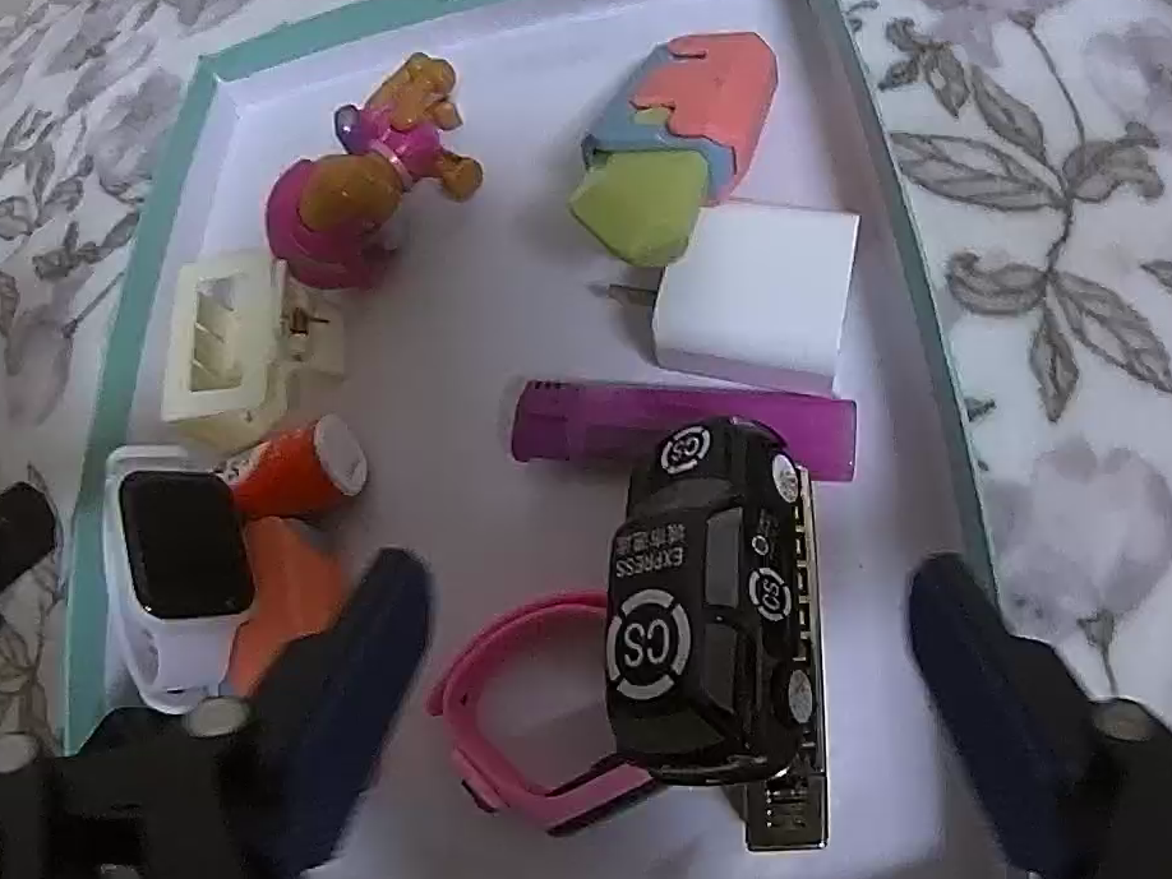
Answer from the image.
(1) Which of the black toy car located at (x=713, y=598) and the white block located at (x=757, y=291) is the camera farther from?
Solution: the white block
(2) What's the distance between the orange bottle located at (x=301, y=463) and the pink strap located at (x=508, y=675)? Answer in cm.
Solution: 7.0 centimetres
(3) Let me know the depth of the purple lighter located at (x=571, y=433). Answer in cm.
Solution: 18.1 centimetres
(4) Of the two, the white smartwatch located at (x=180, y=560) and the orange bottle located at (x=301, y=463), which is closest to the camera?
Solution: the white smartwatch
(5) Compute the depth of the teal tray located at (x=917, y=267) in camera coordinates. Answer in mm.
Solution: 168 millimetres
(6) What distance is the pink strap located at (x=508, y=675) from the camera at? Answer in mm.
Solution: 169 millimetres
